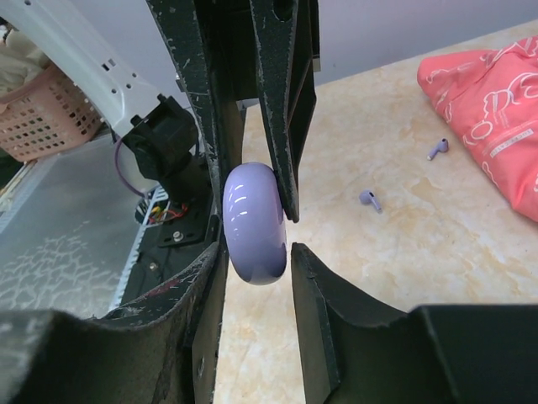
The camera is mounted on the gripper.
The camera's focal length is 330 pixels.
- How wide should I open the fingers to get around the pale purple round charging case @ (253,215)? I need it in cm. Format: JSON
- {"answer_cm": 2.2}
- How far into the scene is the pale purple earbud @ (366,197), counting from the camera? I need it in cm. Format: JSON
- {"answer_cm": 39.0}
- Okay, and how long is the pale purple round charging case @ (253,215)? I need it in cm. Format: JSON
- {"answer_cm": 4.6}
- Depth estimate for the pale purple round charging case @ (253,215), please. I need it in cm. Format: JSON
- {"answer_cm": 11.4}
